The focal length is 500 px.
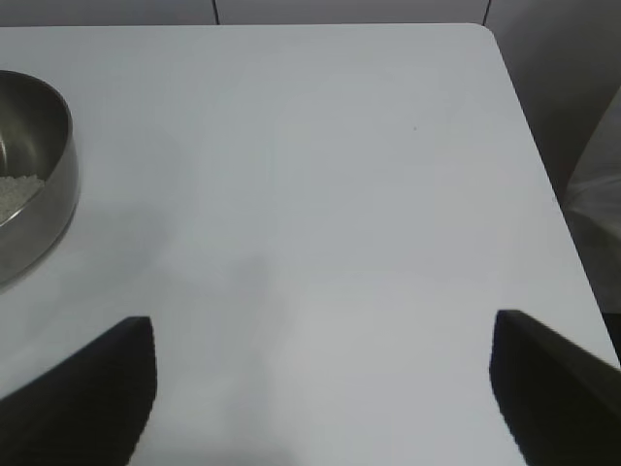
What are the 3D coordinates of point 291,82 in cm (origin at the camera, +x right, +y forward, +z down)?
(-2.5, 55.3, -15.6)

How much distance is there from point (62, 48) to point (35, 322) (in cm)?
37.7

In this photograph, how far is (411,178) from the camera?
45.3cm

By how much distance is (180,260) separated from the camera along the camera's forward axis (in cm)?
38.3

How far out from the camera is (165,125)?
0.49 m

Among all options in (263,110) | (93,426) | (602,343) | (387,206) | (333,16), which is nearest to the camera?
(93,426)

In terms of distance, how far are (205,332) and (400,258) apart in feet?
0.52

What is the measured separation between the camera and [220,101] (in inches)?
20.62

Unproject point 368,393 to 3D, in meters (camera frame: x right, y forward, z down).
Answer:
(0.034, 0.317, 0.109)

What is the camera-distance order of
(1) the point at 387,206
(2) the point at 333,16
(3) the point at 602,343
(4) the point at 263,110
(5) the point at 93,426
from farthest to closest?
(2) the point at 333,16, (4) the point at 263,110, (1) the point at 387,206, (3) the point at 602,343, (5) the point at 93,426

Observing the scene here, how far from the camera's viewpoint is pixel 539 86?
765 millimetres

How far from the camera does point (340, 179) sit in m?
0.45

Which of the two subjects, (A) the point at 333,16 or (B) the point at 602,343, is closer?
(B) the point at 602,343

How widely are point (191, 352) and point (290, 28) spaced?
452 mm

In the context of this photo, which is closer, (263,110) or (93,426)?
(93,426)

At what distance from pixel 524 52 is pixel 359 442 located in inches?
24.93

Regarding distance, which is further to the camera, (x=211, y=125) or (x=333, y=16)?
(x=333, y=16)

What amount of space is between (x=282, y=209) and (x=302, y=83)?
0.19 m

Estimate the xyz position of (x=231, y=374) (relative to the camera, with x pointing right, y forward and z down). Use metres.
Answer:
(-0.053, 0.323, 0.098)

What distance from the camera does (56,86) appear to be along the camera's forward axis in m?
0.53

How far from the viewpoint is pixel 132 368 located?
107mm

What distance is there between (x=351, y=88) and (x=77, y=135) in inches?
11.15

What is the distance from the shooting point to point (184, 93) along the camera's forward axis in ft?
1.74
